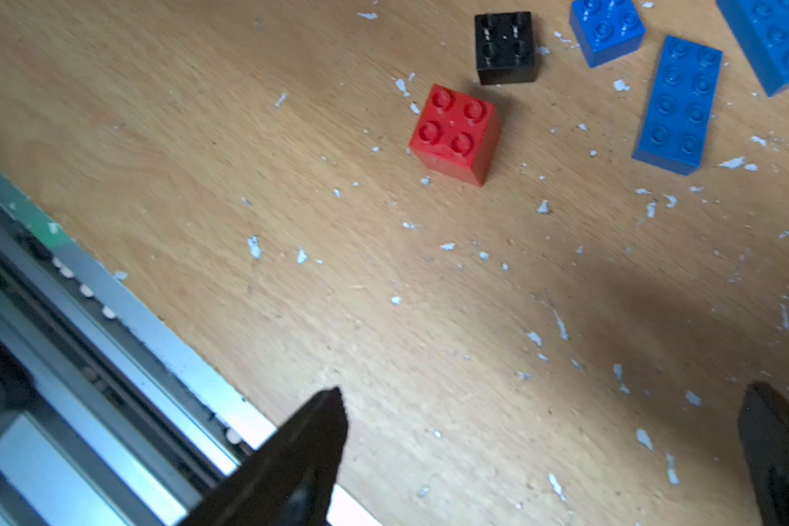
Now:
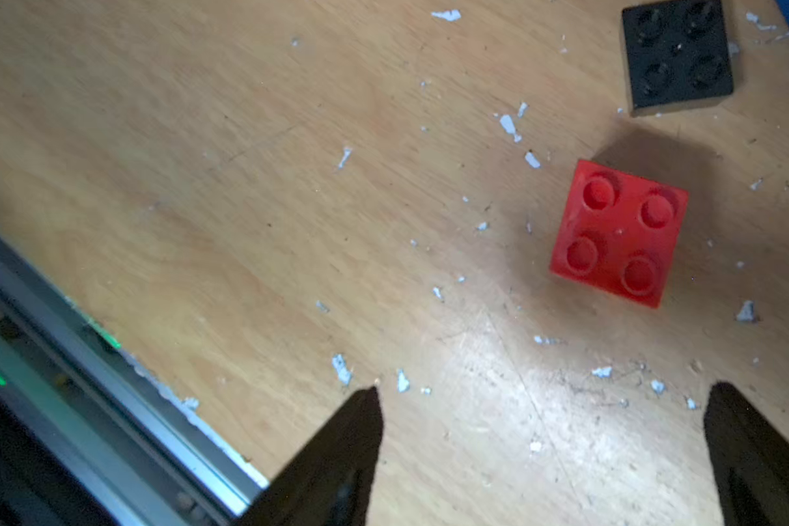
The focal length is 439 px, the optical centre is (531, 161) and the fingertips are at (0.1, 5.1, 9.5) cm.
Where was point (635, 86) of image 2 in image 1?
[478, 60]
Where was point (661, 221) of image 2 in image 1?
[478, 118]
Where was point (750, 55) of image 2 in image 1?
[555, 55]
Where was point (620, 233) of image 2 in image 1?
[452, 123]
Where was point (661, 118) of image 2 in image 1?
[499, 87]
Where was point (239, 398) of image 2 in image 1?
[164, 270]
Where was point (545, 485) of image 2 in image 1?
[400, 327]
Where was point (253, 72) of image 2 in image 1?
[220, 39]
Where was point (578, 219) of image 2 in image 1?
[427, 113]
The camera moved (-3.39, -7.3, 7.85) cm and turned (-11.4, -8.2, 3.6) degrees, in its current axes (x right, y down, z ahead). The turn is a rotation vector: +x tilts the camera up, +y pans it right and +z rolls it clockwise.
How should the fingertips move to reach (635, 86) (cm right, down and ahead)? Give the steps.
In image 1: (478, 60)
Lens distortion: small
Corrected for the turn = (478, 60) rotated by (11.4, 8.2, -3.6) degrees = (530, -35)
Shift in y = -35 − 86 = -121 px
Pixels from centre = -35 − 161 = -196 px
Depth = (focal length × move down − pixels from centre × move ahead) / shift = (439 × (-7.3) − (-196) × 7.85) / (-121) = (-3204.7 − (-1538.6)) / (-121) = -1666.1 / (-121) = 13.8 cm
Right of the camera = (x − centre x) × depth / focal length = (635 − 531) × 13.8 / 439 = 3.3 cm
Down from the camera = (y − centre y) × depth / focal length = (86 − 161) × 13.8 / 439 = -2.4 cm
From the fingertips = (right, down, depth) − fingertips = (3.3, -2.4, 13.8) − (0.1, 5.1, 9.5) = (3.2, -7.5, 4.3) cm
Is that point where the fingertips would close? no
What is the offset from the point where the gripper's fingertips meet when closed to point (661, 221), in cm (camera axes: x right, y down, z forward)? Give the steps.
In image 1: (478, 118)
Lens distortion: small
Corrected for the turn = (478, 118) rotated by (11.4, 8.2, -3.6) degrees = (535, 29)
Shift in y = 29 − 221 = -192 px
Pixels from centre = 29 − 161 = -132 px
Depth = (focal length × move down − pixels from centre × move ahead) / shift = (439 × (-7.3) − (-132) × 7.85) / (-192) = (-3204.7 − (-1036.2)) / (-192) = -2168.5 / (-192) = 11.3 cm
Right of the camera = (x − centre x) × depth / focal length = (661 − 531) × 11.3 / 439 = 3.3 cm
Down from the camera = (y − centre y) × depth / focal length = (221 − 161) × 11.3 / 439 = 1.5 cm
From the fingertips = (right, down, depth) − fingertips = (3.3, 1.5, 11.3) − (0.1, 5.1, 9.5) = (3.2, -3.6, 1.8) cm
Is that point where the fingertips would close? no
